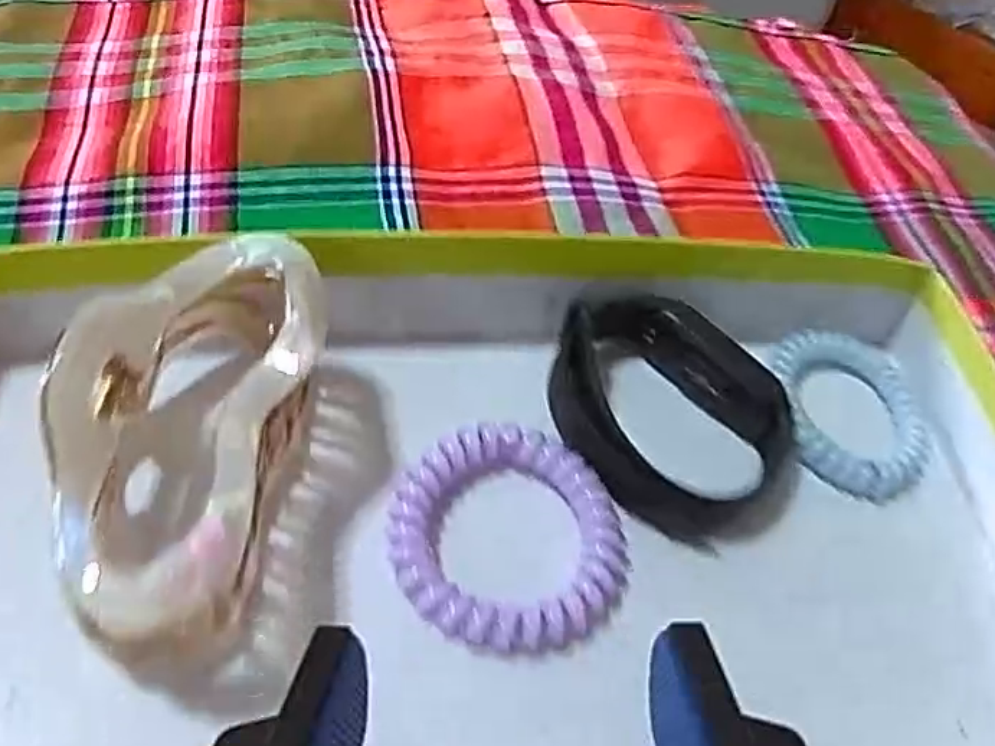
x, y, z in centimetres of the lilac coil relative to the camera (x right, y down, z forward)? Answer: [0.0, 4.2, 17.7]
